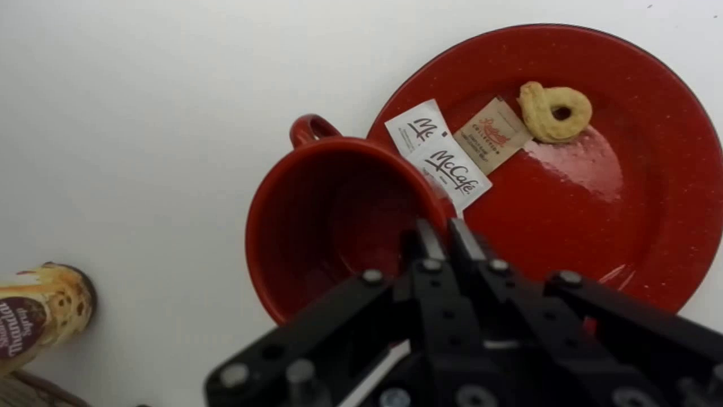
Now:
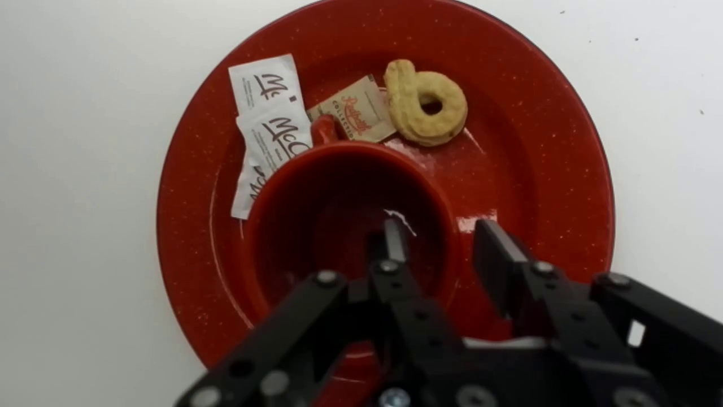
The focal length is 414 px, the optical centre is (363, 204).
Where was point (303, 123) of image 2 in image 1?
[456, 151]
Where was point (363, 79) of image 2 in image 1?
[493, 101]
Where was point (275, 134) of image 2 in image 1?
[438, 165]
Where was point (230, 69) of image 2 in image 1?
[386, 123]
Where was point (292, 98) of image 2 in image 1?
[444, 134]
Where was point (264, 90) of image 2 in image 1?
[419, 133]
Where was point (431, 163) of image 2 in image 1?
[565, 156]
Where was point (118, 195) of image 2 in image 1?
hidden
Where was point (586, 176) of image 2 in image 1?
[700, 143]
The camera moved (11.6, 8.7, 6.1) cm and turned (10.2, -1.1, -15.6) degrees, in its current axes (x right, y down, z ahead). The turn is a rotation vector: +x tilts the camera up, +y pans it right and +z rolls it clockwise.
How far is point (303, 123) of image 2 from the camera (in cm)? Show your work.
Match in image 1: (456, 151)
Lens distortion: small
With the camera's turn undone = (456, 151) rotated by (-10.2, 1.1, 15.6) degrees = (465, 252)
Parallax in x = 465 − 303 = 162 px
Pixels from centre = 465 − 363 = 102 px
Depth = (focal length × move right − pixels from centre × move ahead) / parallax = (414 × 11.6 − 102 × 6.1) / 162 = (4802.4 − 622.2) / 162 = 4180.2 / 162 = 25.8 cm
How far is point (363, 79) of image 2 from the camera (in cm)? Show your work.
Match in image 1: (493, 101)
Lens distortion: small
With the camera's turn undone = (493, 101) rotated by (-10.2, 1.1, 15.6) degrees = (512, 214)
Parallax in x = 512 − 363 = 149 px
Pixels from centre = 512 − 363 = 149 px
Depth = (focal length × move right − pixels from centre × move ahead) / parallax = (414 × 11.6 − 149 × 6.1) / 149 = (4802.4 − 908.9) / 149 = 3893.5 / 149 = 26.1 cm
